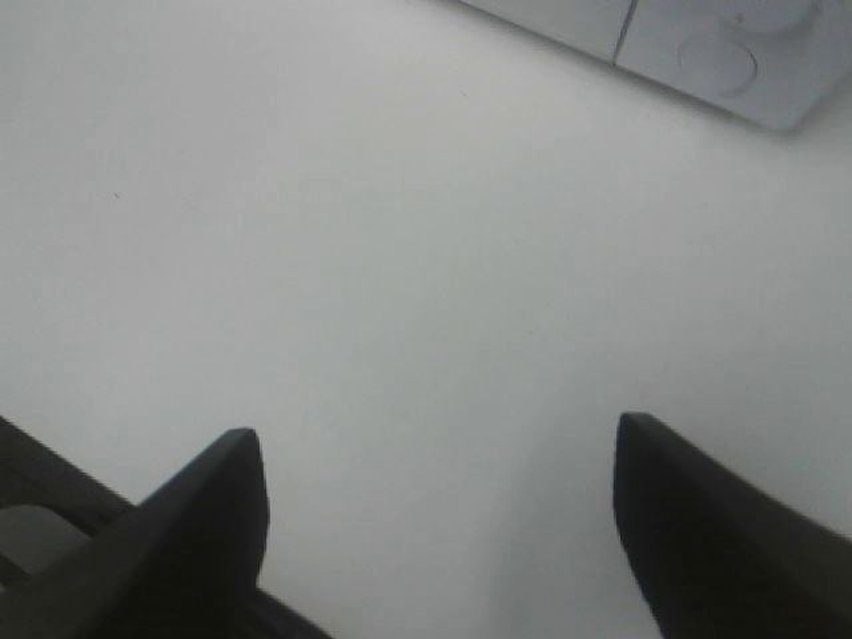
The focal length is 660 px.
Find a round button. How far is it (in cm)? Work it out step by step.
Pixel: (720, 67)
Endpoints: (679, 50), (752, 82)
Size in the image = sqrt((752 - 679)**2 + (82 - 50)**2) = 80 px
True size ~ 3.6 cm
Distance = focal length * true size / size in the image = 660 * 3.6 / 80 = 29.7 cm
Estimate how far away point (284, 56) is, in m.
0.391
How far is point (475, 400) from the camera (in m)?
0.317
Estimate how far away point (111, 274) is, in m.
0.351
